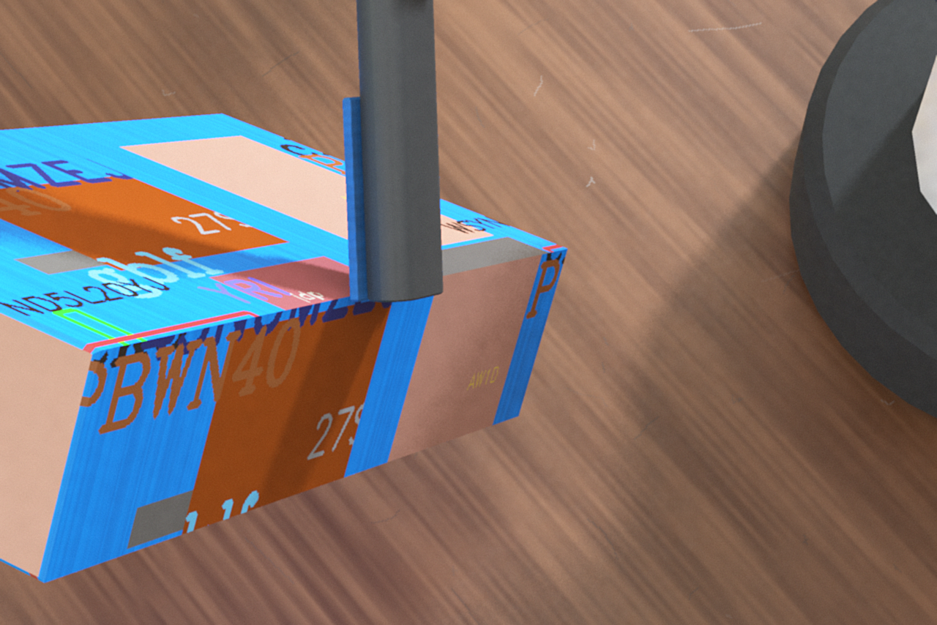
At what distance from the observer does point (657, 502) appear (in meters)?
0.54

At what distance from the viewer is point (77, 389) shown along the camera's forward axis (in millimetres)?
349

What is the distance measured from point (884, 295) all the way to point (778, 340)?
4.0 centimetres

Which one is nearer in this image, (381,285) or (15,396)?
(15,396)

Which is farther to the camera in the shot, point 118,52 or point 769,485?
point 118,52

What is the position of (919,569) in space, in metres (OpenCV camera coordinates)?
(0.101, 0.058, 0.537)

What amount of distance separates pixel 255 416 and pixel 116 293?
1.38 inches

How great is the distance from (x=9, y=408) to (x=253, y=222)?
0.10 m

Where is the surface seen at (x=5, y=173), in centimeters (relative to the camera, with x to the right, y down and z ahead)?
(-8.3, -2.5, 42.7)

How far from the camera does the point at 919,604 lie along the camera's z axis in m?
0.53

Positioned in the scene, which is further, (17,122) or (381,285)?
(17,122)

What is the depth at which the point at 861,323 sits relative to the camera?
1.769ft

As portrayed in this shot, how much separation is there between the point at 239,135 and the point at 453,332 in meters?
0.08

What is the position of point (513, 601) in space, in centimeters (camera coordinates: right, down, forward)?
(1.0, 6.5, 53.4)

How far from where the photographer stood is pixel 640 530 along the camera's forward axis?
0.54m

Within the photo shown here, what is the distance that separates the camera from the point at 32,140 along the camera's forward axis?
45.6cm

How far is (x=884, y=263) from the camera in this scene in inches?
20.90

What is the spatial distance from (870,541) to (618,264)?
89 millimetres

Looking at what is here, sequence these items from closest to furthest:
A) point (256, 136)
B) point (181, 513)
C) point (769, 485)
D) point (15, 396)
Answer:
point (15, 396) < point (181, 513) < point (256, 136) < point (769, 485)

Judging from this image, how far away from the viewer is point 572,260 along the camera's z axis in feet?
1.87

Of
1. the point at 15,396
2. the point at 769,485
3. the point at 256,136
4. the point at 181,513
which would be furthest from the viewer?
the point at 769,485

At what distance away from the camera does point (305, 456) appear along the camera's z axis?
0.42 meters

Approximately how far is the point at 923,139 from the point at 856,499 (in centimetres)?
8.3
